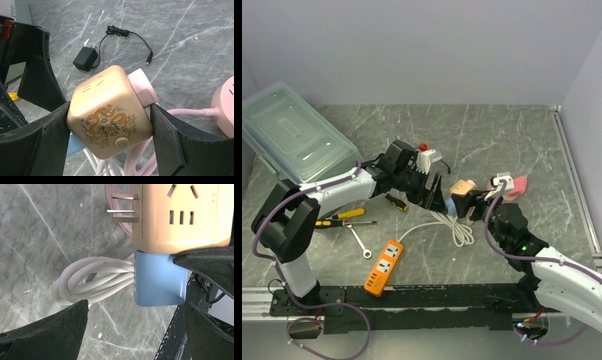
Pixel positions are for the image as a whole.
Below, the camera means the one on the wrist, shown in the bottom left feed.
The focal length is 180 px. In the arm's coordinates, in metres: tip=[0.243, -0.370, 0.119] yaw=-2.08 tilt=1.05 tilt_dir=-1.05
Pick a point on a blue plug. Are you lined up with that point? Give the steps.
Blue plug: pixel (159, 280)
Going straight down, the gripper lands at: (135, 304)
Offset right in the image: about 0.000 m
Offset up in the image: about 0.021 m
Image right, in the arm's axes = (cos(yaw), sin(yaw)) = (cos(-2.08), sin(-2.08)) = (-0.487, -0.873)
Image up, in the arm's axes = (-sin(yaw), cos(yaw)) = (0.873, -0.487)
Move = offset right * image right + offset up * image up = 0.000 * (-0.487, -0.873) + 0.021 * (0.873, -0.487) = (0.018, -0.010) m
Target = tip + move = (0.243, -0.370) + (0.018, -0.010) = (0.261, -0.380) m
Length of the move = sqrt(0.018^2 + (-0.010)^2) = 0.021 m
Lined up (within 0.02 m)? 0.021 >= 0.02, so no
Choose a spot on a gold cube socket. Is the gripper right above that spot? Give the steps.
Gold cube socket: pixel (182, 217)
Going straight down, the gripper lands at: (135, 304)
Offset right in the image: about -0.008 m, ignoring height (the point only appears right of the landing spot because of the viewpoint)
Offset up in the image: about 0.059 m
Image right, in the arm's axes = (cos(yaw), sin(yaw)) = (cos(-2.08), sin(-2.08)) = (-0.487, -0.873)
Image up, in the arm's axes = (-sin(yaw), cos(yaw)) = (0.873, -0.487)
Move = offset right * image right + offset up * image up = -0.008 * (-0.487, -0.873) + 0.059 * (0.873, -0.487) = (0.055, -0.022) m
Target = tip + move = (0.243, -0.370) + (0.055, -0.022) = (0.298, -0.392) m
Length of the move = sqrt(0.055^2 + (-0.022)^2) = 0.059 m
Lined up (within 0.02 m)? 0.059 >= 0.02, so no
